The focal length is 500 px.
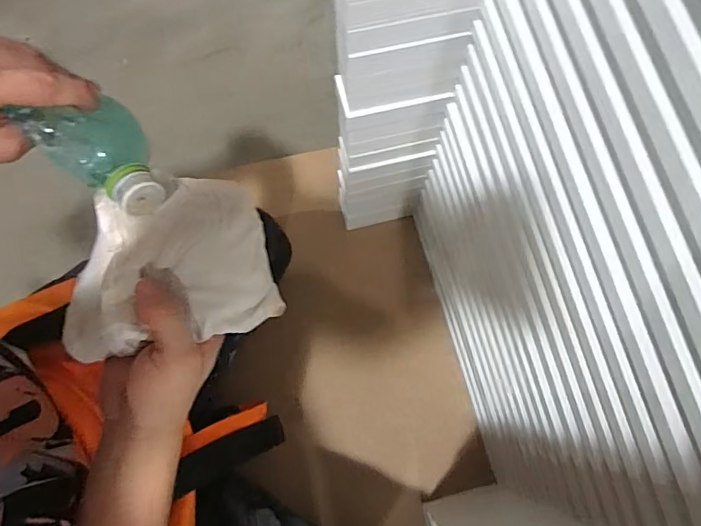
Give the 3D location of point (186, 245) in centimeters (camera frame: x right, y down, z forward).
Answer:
(-10.9, -1.1, 33.6)

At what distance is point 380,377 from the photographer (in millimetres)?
658

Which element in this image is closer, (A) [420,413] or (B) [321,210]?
(A) [420,413]

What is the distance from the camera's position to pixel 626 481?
309 millimetres

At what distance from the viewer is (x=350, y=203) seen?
2.047ft

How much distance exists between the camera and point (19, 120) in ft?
1.049

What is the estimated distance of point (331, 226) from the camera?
71.5 centimetres

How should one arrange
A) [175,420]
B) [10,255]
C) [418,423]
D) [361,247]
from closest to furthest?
[175,420], [418,423], [361,247], [10,255]

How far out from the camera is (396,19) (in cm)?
35.6

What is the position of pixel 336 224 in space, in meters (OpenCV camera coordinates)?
(-0.021, -0.054, 0.717)

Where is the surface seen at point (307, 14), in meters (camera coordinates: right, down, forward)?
(-0.081, -0.471, 0.956)

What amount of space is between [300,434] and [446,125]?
404 mm

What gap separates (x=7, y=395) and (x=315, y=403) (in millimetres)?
359

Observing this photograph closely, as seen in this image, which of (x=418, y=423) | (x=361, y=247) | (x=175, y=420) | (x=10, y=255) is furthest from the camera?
(x=10, y=255)

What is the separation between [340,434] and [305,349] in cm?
11.5

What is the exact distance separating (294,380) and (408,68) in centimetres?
40.7

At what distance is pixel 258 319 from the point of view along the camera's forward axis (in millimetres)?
336

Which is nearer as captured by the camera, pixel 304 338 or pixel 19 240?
pixel 304 338

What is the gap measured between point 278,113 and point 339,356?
1.534 ft

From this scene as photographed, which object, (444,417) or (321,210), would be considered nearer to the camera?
(444,417)

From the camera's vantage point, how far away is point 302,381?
0.648 metres

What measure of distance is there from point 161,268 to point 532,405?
33.4 centimetres

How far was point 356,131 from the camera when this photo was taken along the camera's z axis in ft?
1.569
